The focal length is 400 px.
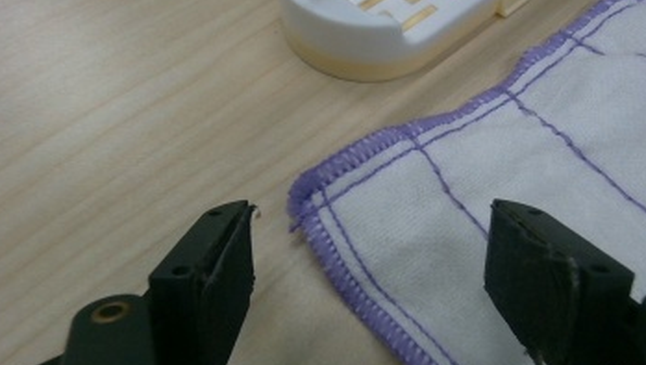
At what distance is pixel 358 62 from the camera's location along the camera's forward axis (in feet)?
0.463

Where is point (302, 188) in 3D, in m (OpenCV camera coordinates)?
(-0.006, 0.002, 0.127)

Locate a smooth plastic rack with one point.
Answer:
[400,23]

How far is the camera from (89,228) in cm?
12.4

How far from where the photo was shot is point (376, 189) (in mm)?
128

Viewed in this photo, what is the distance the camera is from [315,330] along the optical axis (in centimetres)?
10.9

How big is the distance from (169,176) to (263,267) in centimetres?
4.5

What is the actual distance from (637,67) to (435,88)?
3.14 inches

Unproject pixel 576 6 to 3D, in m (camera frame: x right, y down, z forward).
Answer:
(0.107, -0.074, 0.167)

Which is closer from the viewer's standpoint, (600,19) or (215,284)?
(215,284)

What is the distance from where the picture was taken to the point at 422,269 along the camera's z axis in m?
0.116

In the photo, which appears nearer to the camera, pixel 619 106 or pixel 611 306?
pixel 611 306

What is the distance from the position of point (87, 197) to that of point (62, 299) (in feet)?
0.105

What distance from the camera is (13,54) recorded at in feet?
0.521

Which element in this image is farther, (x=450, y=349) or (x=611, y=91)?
(x=611, y=91)

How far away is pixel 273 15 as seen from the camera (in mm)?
167

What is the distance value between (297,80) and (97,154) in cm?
7.3

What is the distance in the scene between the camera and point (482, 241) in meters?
0.120
